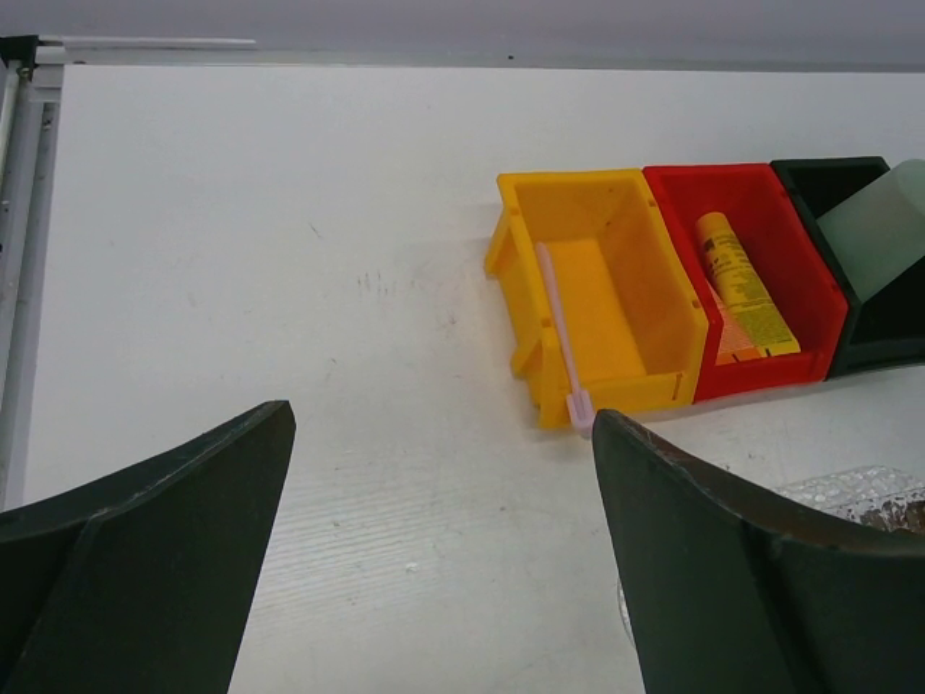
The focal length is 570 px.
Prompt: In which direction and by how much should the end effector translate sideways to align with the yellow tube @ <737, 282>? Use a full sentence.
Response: Compared with the fingertips, the yellow tube @ <737, 282> sits off to the side by 22.7 cm right.

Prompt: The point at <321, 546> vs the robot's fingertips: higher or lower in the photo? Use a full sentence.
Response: In the photo, the point at <321, 546> appears lower than the robot's fingertips.

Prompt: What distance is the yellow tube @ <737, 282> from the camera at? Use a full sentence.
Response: In this image, the depth of the yellow tube @ <737, 282> is roughly 45.8 cm.

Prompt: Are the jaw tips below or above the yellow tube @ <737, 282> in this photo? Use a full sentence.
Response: In the photo, the jaw tips are below the yellow tube @ <737, 282>.

